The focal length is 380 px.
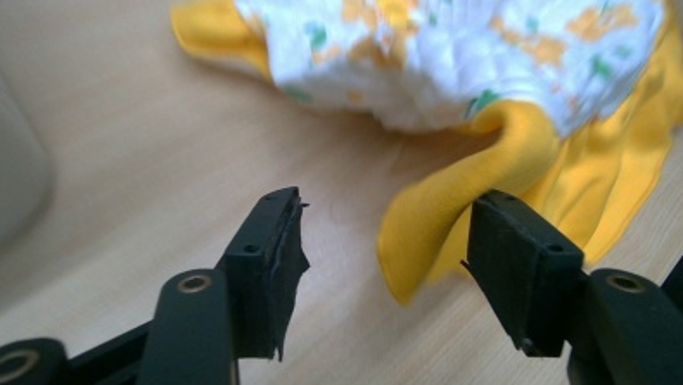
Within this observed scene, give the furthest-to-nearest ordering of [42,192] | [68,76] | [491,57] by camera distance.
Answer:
1. [68,76]
2. [42,192]
3. [491,57]

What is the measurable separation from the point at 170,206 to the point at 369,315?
0.101 meters

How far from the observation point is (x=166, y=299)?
2.51 inches

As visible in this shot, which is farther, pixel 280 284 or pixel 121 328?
pixel 121 328

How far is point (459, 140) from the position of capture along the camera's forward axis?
0.205m

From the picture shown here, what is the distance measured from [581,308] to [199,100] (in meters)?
0.189

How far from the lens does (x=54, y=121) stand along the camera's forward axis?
183 millimetres

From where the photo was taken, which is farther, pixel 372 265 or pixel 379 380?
pixel 372 265

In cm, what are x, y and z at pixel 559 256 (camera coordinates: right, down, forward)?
(4.0, 1.2, 6.7)

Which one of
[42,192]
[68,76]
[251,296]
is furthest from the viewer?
[68,76]

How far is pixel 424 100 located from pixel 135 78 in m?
0.152

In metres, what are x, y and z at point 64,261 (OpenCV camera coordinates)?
(-0.114, 0.029, 0.155)

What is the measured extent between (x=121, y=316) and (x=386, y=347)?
0.106m

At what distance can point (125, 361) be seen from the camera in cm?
6.3

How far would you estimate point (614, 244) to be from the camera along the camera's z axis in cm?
18.6

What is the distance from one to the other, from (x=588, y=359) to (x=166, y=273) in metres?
0.149

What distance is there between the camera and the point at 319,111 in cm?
20.3

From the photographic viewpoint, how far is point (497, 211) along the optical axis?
8.5cm

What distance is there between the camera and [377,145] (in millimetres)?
197

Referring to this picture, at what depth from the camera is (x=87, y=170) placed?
174mm

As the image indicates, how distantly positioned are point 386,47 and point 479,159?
80 millimetres

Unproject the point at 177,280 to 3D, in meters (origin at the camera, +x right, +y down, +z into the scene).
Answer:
(-0.030, 0.016, 0.069)

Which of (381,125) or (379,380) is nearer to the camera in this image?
(379,380)
